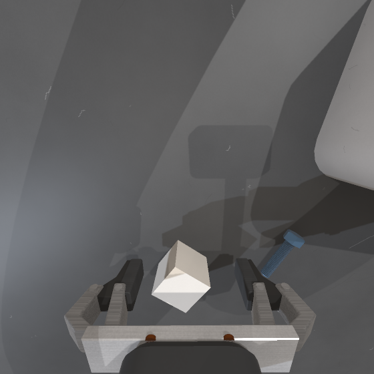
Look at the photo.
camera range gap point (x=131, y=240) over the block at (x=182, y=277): 2.7 cm
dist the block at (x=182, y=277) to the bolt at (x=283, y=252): 8.3 cm
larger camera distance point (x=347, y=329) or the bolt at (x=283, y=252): point (x=347, y=329)
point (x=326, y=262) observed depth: 14.6 cm
